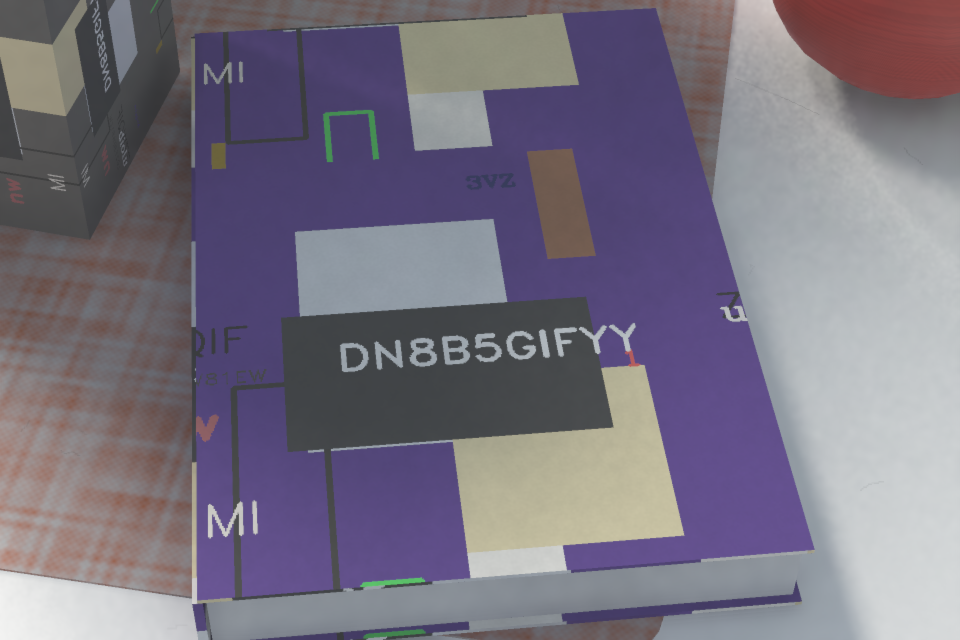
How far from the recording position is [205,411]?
0.381m

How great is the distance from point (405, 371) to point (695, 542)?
74 mm

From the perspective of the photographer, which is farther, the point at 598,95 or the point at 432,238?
the point at 598,95

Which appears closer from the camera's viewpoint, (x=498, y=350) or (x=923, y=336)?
(x=498, y=350)

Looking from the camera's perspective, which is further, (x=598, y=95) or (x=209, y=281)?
(x=598, y=95)

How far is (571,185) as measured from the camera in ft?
1.415

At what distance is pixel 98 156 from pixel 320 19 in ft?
0.306

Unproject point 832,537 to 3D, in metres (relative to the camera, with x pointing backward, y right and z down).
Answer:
(-0.384, 0.074, 0.046)

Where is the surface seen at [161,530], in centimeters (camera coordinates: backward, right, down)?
(-38.2, -6.7, 4.4)

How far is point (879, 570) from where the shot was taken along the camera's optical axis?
0.379 meters

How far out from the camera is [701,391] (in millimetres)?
387

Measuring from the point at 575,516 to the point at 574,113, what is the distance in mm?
125

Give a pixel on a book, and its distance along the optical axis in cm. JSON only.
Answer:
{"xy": [468, 338], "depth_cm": 39.6}

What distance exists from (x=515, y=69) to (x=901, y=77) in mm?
97

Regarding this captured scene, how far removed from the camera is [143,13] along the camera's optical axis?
17.80 inches

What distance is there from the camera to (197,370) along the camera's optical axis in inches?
15.31

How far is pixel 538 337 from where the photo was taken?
0.397 m

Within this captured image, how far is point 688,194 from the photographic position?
43.0cm
